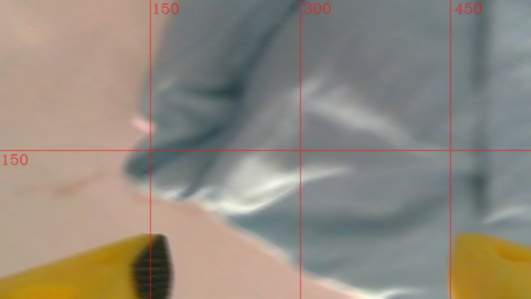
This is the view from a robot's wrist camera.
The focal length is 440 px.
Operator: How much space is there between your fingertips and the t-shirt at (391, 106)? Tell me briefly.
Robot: approx 98 millimeters
